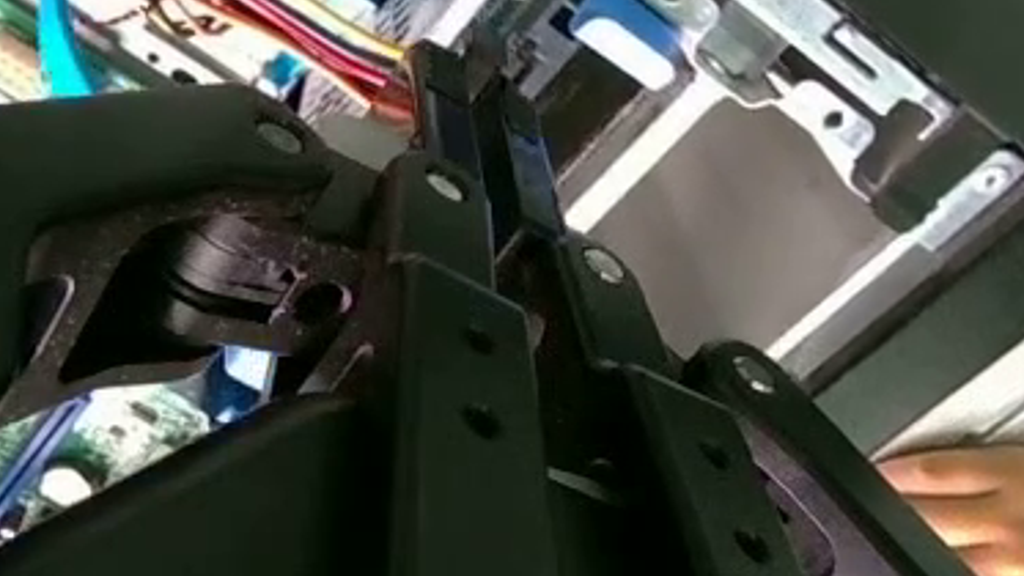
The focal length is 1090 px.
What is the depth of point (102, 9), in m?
0.324
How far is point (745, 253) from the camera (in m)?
0.248
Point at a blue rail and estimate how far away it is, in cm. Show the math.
Location: (613, 34)
Endpoints: (609, 62), (649, 6)
Size in the image = √((649 − 609)² + (62 − 6)²) = 69 px
True size ≈ 1.1 cm
Distance = focal length × true size / size in the image = 1090 × 1.1 / 69 = 17.4 cm
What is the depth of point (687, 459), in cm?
9.2
